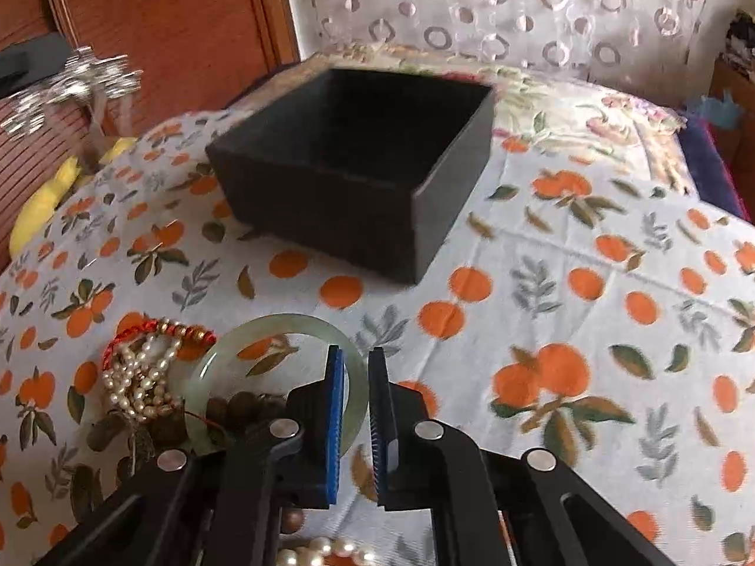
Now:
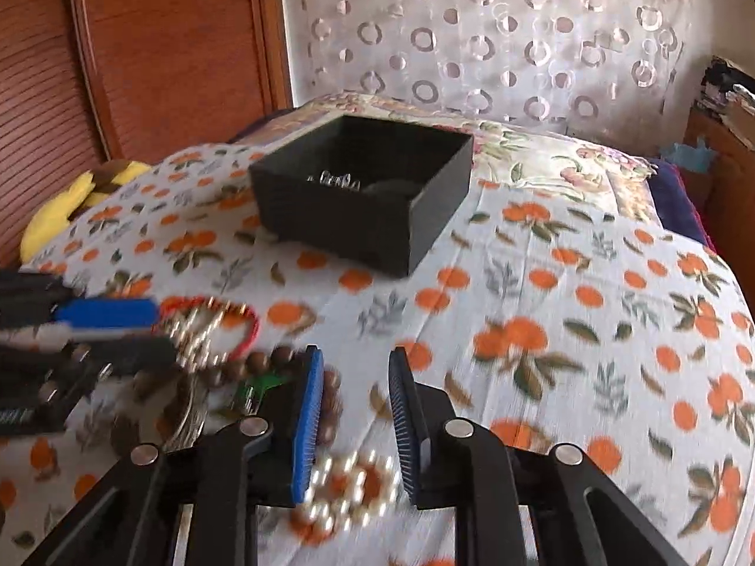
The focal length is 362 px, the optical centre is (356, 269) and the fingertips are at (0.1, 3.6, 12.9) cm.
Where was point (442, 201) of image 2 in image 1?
[459, 173]
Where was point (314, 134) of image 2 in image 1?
[291, 94]
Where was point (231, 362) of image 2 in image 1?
[185, 409]
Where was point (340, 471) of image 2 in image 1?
[307, 565]
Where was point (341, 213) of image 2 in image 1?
[323, 198]
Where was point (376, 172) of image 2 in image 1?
[374, 142]
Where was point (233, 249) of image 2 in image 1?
[199, 248]
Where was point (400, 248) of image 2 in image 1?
[401, 245]
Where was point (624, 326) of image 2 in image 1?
[681, 350]
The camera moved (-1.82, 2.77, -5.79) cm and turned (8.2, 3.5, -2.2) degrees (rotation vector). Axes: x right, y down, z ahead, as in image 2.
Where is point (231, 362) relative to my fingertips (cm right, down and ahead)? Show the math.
Same point in image 1: (185, 409)
Lens distortion: too large to triangulate
Depth: about 17.4 cm
Right of the camera: about -6.4 cm
Down from the camera: about 4.8 cm
Offset = (right, down, depth) - fingertips = (-6.4, 4.8, 17.4) - (0.1, 3.6, 12.9) = (-6.5, 1.2, 4.5) cm
Between the fingers? no
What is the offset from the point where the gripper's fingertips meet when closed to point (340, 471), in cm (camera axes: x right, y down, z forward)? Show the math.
Same point in image 1: (307, 565)
Lens distortion: too large to triangulate
Depth: about 13.1 cm
Right of the camera: about -0.7 cm
Down from the camera: about 8.2 cm
Offset = (right, down, depth) - fingertips = (-0.7, 8.2, 13.1) - (0.1, 3.6, 12.9) = (-0.8, 4.6, 0.2) cm
Between the fingers? no
